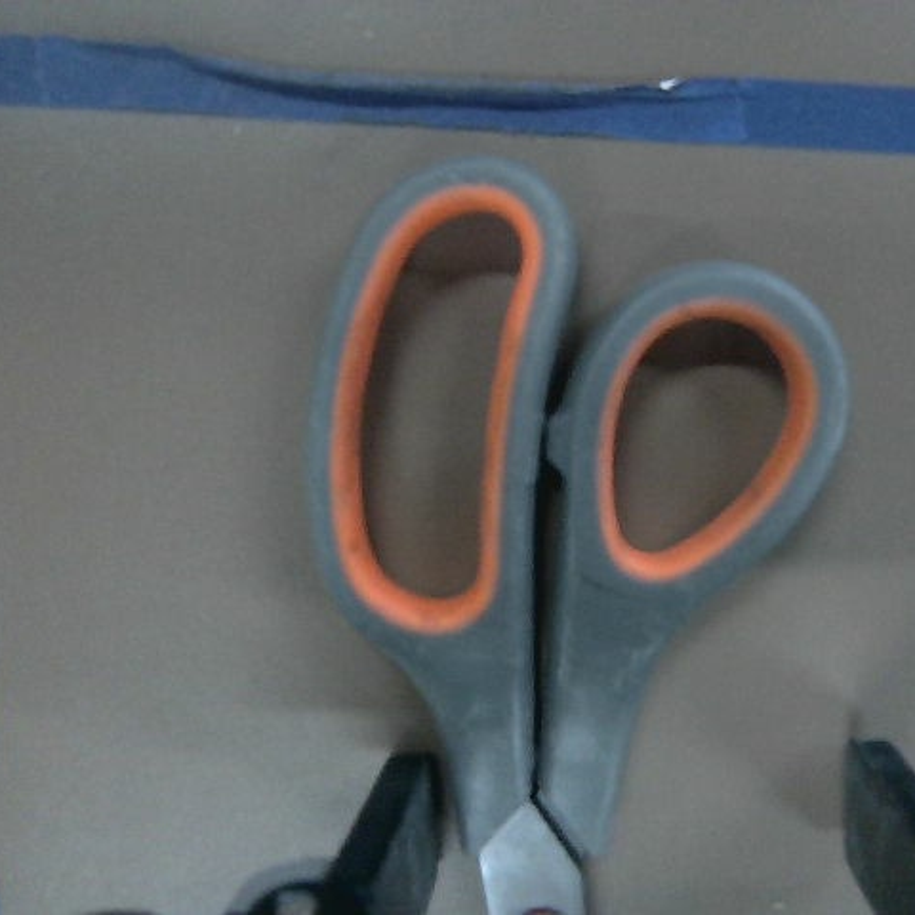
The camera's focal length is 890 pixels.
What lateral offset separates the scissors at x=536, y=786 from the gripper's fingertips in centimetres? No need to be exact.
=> left by 2
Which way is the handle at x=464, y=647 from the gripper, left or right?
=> left
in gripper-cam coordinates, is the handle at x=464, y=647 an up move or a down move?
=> up
